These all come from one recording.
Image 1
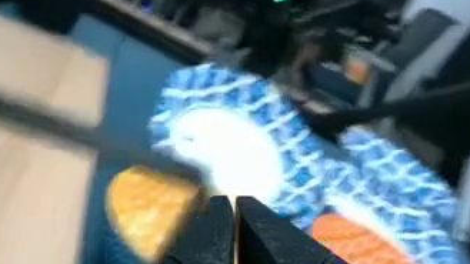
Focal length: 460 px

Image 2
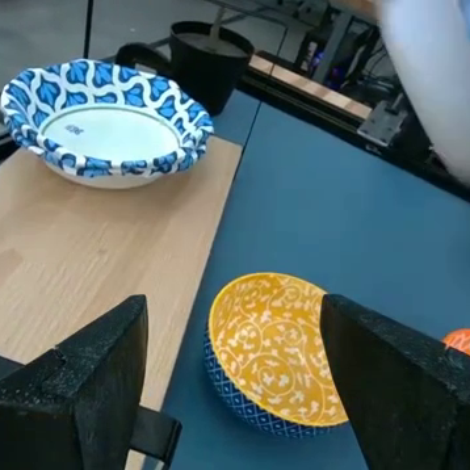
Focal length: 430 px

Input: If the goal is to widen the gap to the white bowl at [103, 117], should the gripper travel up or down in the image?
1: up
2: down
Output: 2
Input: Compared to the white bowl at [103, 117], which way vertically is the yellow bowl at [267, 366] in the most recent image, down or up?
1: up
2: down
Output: 2
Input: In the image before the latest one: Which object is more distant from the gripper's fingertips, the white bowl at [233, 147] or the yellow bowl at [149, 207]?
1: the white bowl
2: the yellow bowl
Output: 1
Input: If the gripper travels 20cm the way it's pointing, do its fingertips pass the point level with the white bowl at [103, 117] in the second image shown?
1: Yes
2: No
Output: 2
